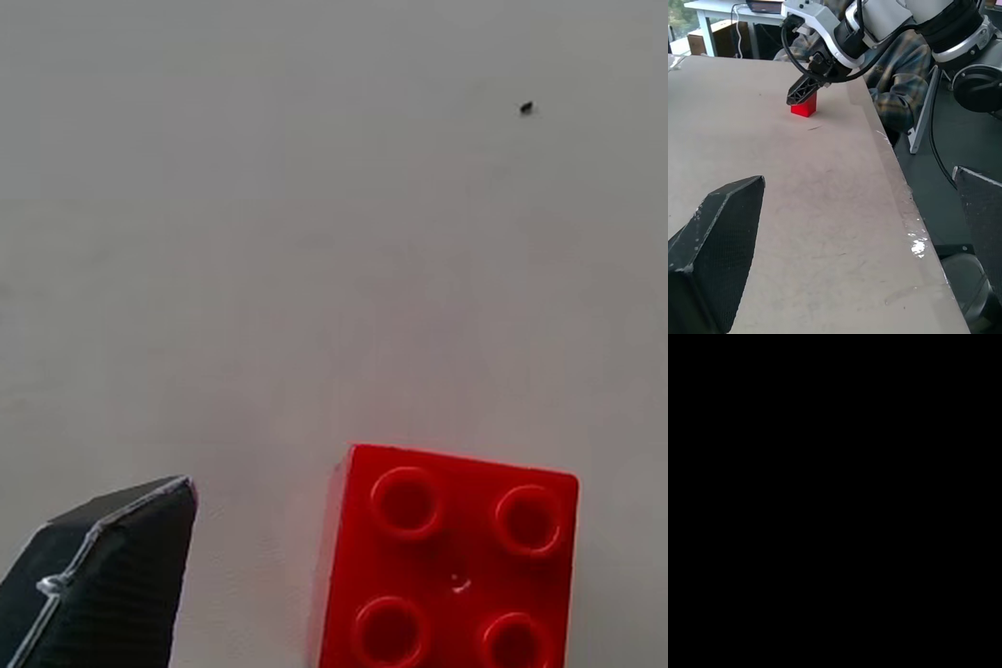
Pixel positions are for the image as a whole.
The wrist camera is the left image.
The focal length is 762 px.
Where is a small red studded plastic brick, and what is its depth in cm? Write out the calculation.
Location: (454, 580)
Edges: (326, 564), (570, 592)
Size in pixels = √((570 - 326)² + (592 - 564)²) = 246 px
True size ≈ 3.4 cm
Distance = focal length · true size / size in pixels = 762 · 3.4 / 246 = 10.5 cm
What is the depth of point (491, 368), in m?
0.137
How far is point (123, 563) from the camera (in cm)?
7.7
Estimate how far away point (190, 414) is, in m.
0.124
